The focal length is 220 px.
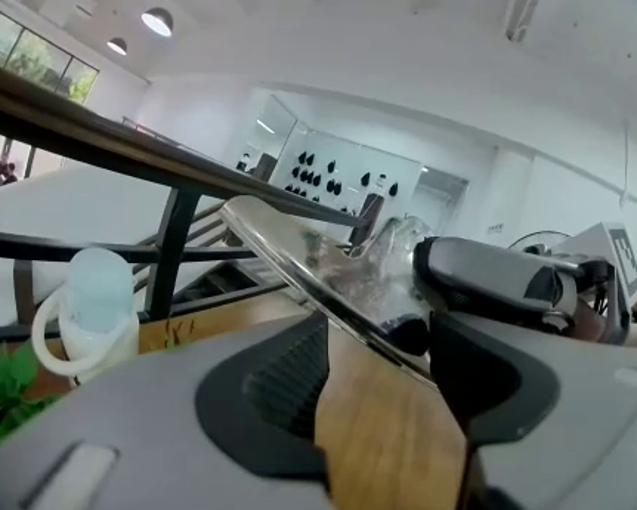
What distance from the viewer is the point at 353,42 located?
180.3 cm

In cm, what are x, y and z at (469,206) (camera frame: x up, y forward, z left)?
(73.5, 303.0, -242.9)

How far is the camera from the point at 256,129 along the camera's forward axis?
3.462 meters

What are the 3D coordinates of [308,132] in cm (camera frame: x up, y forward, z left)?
(249.3, 424.5, 31.1)

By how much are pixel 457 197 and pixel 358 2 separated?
366.3cm

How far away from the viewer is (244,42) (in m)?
2.530

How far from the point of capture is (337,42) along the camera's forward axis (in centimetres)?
188.8

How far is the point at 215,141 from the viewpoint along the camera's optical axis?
2969 mm

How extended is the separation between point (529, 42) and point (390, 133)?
2.624 m

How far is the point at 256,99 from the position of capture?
2.875 meters

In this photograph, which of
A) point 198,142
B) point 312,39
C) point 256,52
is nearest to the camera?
point 312,39

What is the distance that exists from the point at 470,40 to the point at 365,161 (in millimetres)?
2640

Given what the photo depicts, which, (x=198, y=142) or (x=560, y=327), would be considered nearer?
(x=560, y=327)

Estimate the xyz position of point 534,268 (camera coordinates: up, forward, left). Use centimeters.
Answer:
(-1.3, 8.5, -11.1)

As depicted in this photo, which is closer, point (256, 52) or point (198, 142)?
point (256, 52)

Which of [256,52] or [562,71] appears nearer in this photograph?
[562,71]

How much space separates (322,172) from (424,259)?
434.8 cm

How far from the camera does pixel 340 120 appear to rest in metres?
3.806

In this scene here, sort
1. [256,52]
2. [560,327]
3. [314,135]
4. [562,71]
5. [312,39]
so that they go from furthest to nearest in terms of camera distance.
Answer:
[314,135]
[256,52]
[312,39]
[562,71]
[560,327]

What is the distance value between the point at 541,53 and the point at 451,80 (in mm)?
1161

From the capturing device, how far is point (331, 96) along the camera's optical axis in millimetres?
2068

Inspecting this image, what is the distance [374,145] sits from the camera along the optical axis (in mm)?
3596

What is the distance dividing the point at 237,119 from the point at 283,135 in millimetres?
1281
